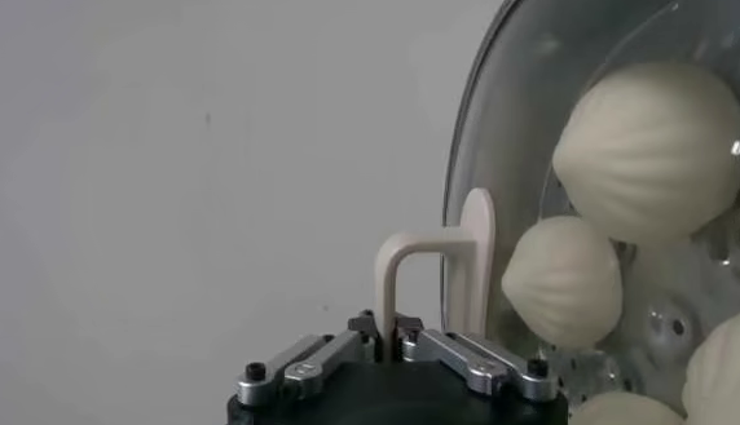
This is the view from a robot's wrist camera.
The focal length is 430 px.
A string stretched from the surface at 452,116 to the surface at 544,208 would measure 10 in.
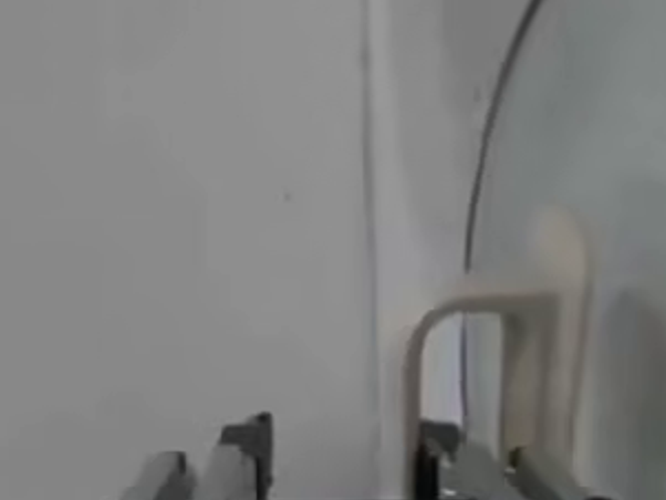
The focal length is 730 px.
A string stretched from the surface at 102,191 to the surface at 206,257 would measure 4 in.
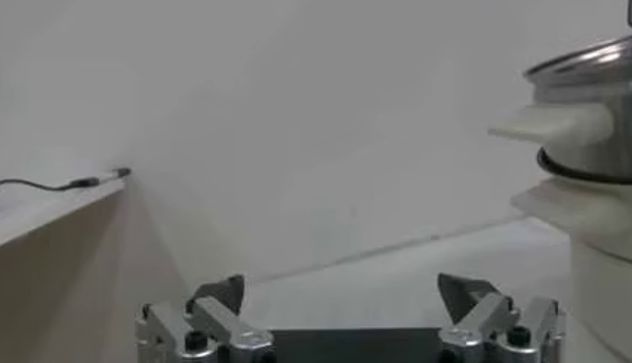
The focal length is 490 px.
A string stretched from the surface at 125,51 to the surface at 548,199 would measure 24 in.
